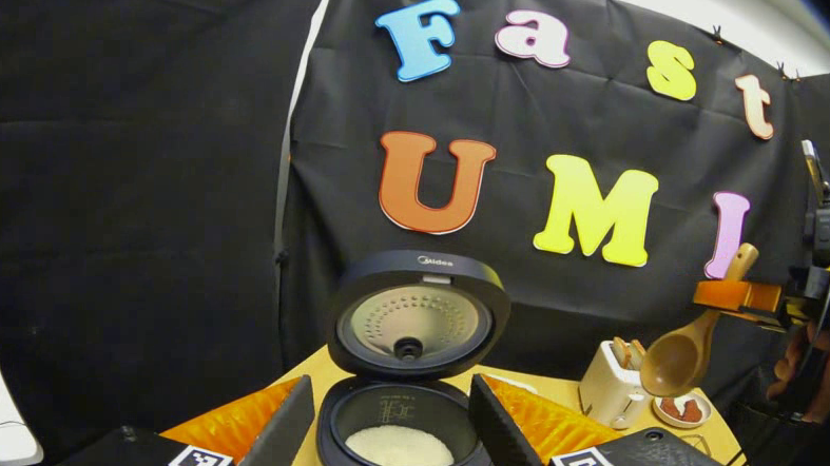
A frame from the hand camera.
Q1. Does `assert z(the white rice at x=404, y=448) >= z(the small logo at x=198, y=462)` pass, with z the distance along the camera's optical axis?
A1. yes

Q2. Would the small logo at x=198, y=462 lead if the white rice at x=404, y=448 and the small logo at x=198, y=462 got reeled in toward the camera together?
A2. yes

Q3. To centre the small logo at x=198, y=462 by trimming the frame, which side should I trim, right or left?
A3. right

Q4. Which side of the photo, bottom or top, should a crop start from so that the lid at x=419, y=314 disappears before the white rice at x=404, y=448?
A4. top

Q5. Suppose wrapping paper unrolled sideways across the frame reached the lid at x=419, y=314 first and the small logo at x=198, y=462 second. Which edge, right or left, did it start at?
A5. right

